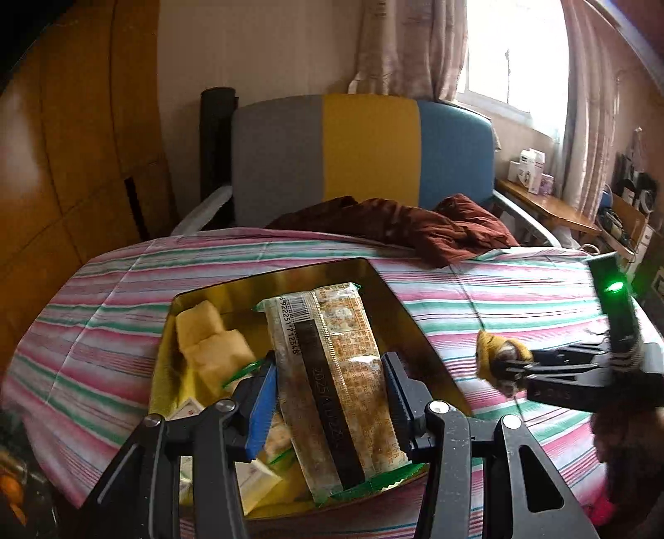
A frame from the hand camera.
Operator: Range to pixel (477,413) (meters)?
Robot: Depth: 0.219 m.
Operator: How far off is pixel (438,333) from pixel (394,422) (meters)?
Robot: Straight line: 0.252 m.
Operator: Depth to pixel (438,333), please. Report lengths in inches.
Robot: 12.3 in, roughly.
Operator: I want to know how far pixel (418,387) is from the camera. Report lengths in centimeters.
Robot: That's 8.9 cm.
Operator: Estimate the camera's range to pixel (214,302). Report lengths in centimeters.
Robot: Roughly 33.0 cm from the viewpoint.
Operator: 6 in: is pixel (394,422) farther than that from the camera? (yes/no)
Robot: No
